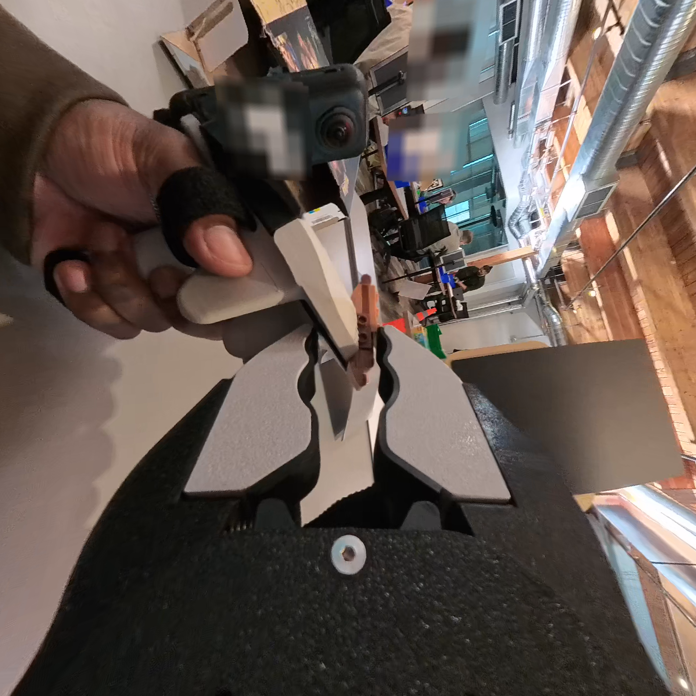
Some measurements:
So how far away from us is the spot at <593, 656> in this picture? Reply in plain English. Depth: 4.0 cm.
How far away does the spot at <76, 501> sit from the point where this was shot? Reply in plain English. The depth is 16.6 cm.
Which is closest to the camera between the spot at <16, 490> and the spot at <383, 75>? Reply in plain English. The spot at <16, 490>.
